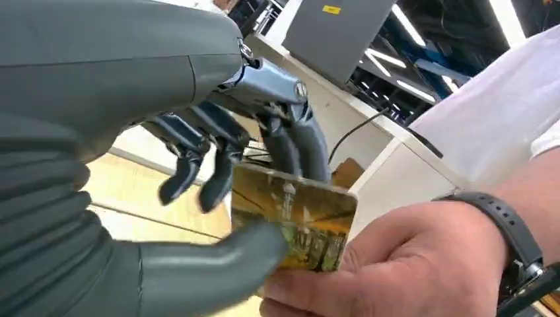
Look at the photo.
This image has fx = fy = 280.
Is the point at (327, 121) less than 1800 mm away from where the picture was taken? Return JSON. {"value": true}
